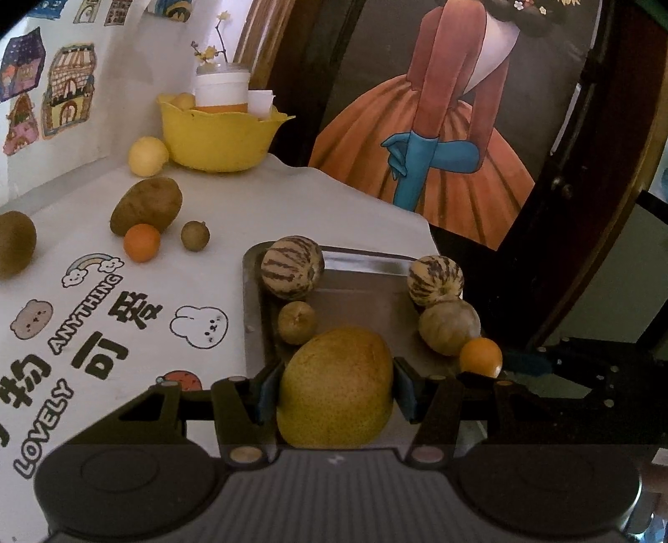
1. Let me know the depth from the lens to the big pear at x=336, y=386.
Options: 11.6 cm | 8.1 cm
11.6 cm
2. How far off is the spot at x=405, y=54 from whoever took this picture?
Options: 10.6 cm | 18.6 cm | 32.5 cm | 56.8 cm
56.8 cm
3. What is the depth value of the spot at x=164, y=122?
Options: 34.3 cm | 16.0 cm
34.3 cm
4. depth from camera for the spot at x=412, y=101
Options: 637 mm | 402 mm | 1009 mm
637 mm
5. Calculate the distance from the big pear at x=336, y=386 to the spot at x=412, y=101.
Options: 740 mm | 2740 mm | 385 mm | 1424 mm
740 mm
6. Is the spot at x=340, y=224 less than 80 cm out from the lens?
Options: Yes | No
Yes
